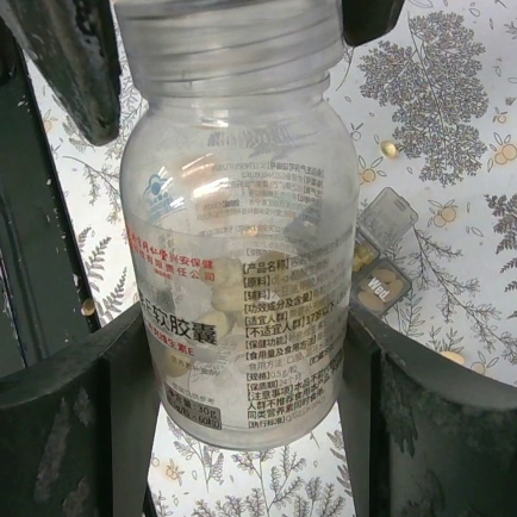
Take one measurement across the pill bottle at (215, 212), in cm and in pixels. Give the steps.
Real size ≈ 4.6 cm
Opposite edges: (126, 221), (357, 199)
Size in pixels = sqrt((357 - 126)^2 + (221 - 199)^2) = 232 px
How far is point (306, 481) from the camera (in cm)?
31.7
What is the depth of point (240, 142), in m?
0.078
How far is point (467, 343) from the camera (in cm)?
30.9
